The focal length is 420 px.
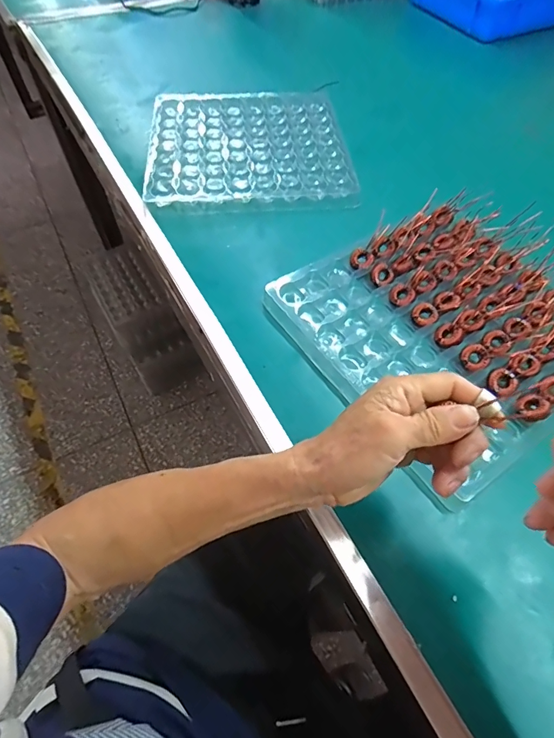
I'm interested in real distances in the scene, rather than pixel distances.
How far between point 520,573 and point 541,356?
0.680ft

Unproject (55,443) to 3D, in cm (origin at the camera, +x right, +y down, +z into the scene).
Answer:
(-58.9, 19.7, 111.0)

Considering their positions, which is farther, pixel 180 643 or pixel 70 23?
pixel 70 23

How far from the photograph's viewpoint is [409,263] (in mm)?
485

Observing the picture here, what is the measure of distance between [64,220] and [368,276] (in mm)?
1530

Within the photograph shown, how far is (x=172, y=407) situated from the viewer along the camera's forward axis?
1.180 m

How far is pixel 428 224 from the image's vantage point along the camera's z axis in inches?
20.48

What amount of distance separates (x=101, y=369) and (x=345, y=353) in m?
1.007

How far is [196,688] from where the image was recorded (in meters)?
0.388

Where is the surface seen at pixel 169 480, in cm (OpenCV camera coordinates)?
(-8.1, 8.5, 31.5)

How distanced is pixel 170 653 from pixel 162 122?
2.339ft

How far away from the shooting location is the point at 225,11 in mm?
992

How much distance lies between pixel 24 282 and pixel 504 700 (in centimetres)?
156.9

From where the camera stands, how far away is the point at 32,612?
0.276m

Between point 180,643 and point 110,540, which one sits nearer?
point 110,540

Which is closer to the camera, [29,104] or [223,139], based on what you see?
[223,139]

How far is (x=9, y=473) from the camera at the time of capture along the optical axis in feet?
3.499

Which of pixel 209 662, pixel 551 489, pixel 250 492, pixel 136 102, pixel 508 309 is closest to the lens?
pixel 551 489

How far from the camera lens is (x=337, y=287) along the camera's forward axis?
47.5 cm

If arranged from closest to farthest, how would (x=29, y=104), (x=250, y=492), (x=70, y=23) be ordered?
(x=250, y=492) < (x=70, y=23) < (x=29, y=104)

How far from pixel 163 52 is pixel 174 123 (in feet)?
1.389

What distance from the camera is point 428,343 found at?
17.02 inches

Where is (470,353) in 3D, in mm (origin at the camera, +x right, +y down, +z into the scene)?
(194, -16, 419)
